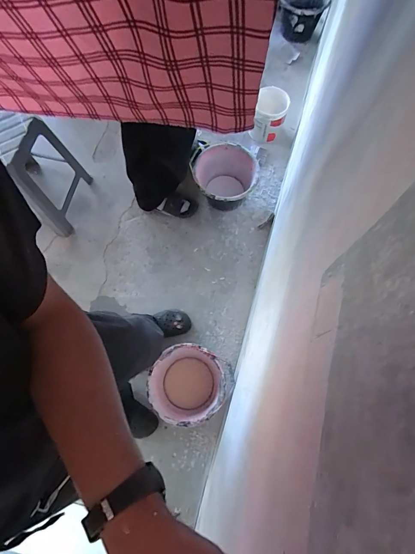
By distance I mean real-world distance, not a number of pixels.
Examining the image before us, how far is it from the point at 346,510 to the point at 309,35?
270.8cm

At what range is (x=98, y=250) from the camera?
157.6 cm

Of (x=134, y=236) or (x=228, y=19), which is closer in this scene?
(x=228, y=19)

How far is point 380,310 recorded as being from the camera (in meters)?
0.245

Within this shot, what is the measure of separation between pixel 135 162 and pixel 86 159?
2.042 ft

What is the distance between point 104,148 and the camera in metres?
1.744

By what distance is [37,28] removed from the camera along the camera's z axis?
1.565 ft

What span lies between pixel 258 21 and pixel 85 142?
151.7 centimetres

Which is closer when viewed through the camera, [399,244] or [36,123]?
[399,244]

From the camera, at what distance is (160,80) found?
1.823 ft

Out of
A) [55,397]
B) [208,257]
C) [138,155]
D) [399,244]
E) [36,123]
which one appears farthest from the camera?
[208,257]

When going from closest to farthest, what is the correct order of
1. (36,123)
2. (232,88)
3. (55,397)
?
(55,397)
(232,88)
(36,123)

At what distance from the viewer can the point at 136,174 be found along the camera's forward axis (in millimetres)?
1318

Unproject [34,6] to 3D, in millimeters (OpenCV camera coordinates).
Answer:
(-236, -368, 440)

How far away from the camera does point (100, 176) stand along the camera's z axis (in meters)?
1.655

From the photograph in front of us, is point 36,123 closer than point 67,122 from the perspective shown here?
Yes

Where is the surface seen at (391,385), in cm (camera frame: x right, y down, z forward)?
(11.4, 6.7, 20.1)

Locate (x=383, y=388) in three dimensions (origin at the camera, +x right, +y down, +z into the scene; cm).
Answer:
(11.3, 7.2, 20.8)

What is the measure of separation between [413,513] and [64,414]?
300mm

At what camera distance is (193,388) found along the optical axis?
4.365 feet

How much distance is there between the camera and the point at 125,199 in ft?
5.391

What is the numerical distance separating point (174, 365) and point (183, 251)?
54.1cm

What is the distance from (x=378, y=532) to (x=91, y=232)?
1618mm
